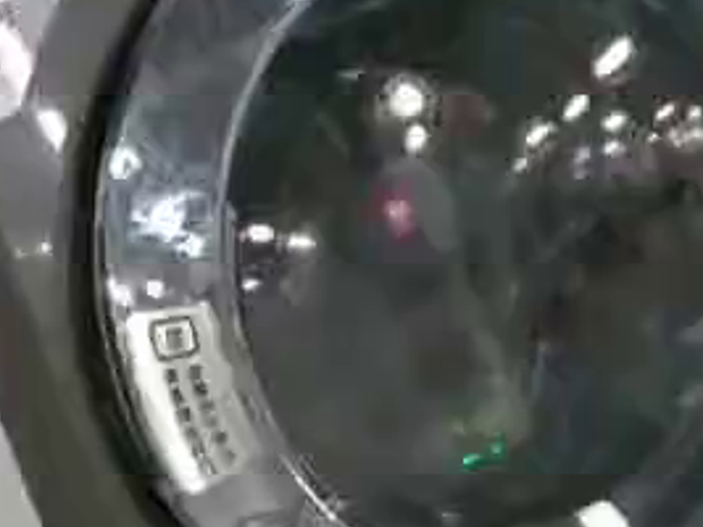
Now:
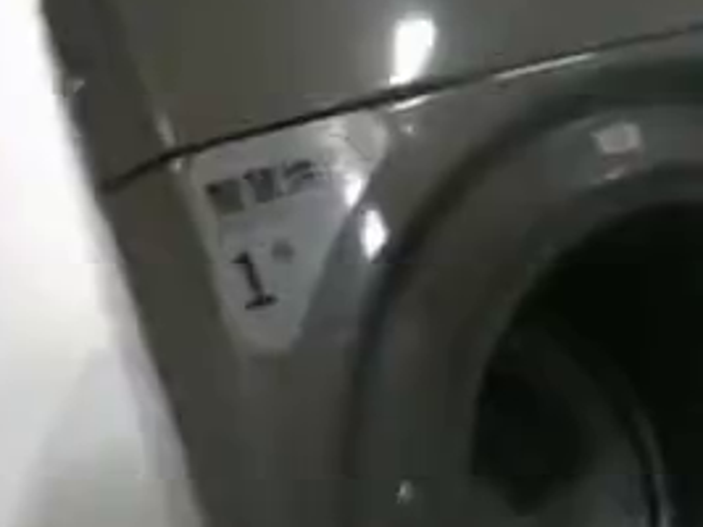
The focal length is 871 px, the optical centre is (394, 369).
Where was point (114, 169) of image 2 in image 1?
out of view
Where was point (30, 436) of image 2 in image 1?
out of view
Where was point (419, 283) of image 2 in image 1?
[158, 51]
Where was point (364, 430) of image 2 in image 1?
[98, 202]
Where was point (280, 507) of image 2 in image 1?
[11, 275]
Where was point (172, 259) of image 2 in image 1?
out of view
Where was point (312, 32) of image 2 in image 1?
out of view
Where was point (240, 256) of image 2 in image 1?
out of view
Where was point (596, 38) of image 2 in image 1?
out of view
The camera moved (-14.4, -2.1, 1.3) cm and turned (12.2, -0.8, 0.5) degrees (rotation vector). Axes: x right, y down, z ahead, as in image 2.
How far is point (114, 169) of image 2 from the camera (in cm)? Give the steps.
Match in image 1: out of view, so can't triangulate
Depth by eye: about 49.4 cm
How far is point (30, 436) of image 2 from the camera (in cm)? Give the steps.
Match in image 1: out of view, so can't triangulate
Depth by eye: about 110.2 cm
